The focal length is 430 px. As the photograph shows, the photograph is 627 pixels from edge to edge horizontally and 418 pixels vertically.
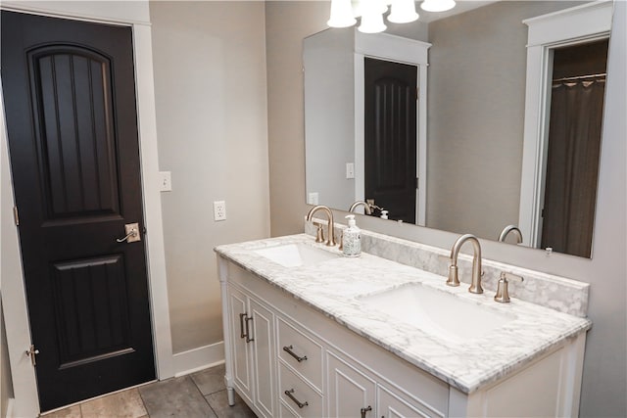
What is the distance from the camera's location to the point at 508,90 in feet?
4.63

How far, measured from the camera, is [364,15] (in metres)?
1.95

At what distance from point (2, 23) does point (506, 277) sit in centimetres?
244

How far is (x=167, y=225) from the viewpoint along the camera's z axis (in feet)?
8.33

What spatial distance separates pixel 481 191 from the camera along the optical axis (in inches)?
60.6

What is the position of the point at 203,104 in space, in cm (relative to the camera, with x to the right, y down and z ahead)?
(-67, -63, 257)

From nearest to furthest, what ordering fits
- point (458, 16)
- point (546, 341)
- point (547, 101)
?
point (546, 341)
point (547, 101)
point (458, 16)

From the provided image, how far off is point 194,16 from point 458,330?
2.21 m

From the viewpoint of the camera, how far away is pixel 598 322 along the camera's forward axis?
123 centimetres

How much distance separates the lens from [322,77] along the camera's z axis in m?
2.32

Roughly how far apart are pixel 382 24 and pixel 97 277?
1991 mm

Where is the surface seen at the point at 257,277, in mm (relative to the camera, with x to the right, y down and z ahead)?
(-244, 296, 1840)

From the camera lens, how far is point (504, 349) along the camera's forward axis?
1066 mm

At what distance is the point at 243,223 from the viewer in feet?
9.23

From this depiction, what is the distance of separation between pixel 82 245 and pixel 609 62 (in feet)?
7.98

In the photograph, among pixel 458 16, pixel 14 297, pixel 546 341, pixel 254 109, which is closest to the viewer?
pixel 546 341

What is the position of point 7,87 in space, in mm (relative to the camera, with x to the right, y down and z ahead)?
(-1468, -583, 2041)

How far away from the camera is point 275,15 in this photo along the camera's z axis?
262 cm

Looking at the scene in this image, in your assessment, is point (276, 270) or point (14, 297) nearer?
point (276, 270)

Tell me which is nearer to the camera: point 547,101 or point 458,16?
point 547,101

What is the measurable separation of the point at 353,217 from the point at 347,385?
83cm

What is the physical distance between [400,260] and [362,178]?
1.54 feet

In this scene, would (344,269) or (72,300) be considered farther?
(72,300)
